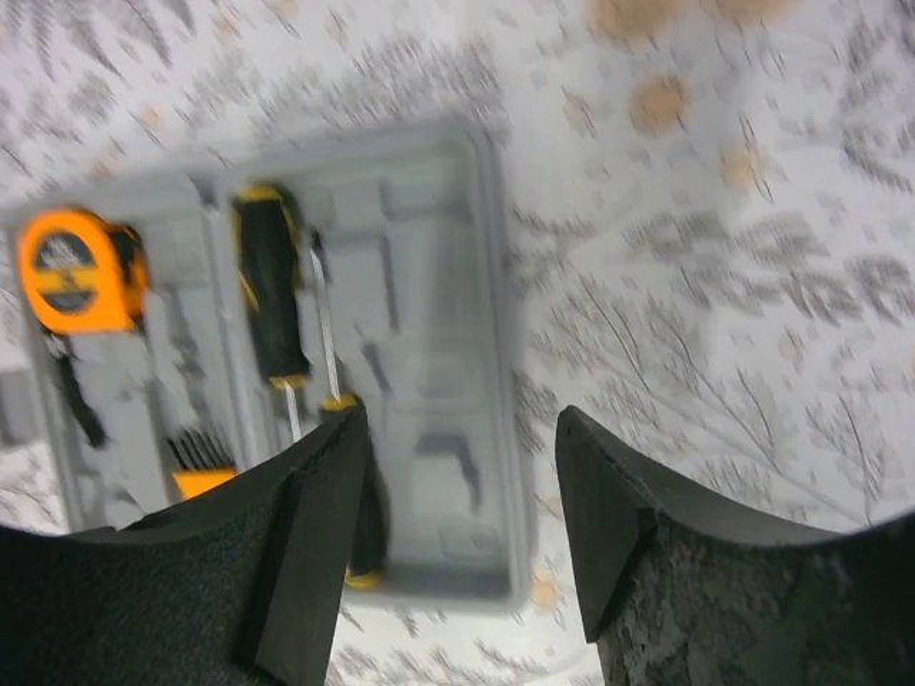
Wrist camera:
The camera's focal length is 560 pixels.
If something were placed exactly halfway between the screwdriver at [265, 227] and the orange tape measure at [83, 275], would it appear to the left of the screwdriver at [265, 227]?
yes
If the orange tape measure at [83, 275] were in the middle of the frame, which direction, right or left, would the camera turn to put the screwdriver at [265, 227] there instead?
right
